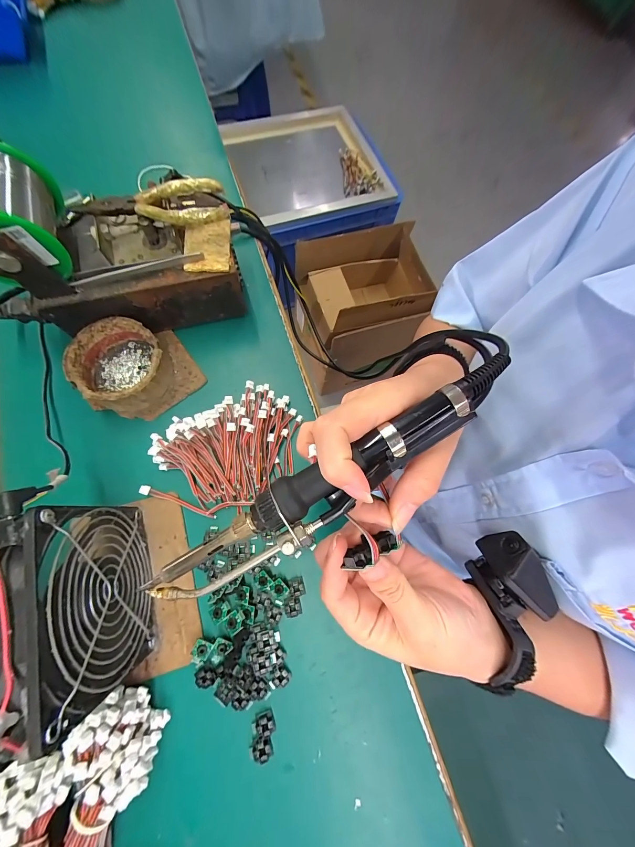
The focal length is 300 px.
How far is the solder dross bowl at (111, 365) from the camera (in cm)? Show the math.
Edge pixels: (80, 394), (149, 330)
Physical span ≈ 9.4 cm
Apparent span = √((149 − 80)² + (394 − 330)²) = 94 px
Depth = focal length × physical span ÷ apparent span = 300 × 9.4 ÷ 94 = 30.0 cm
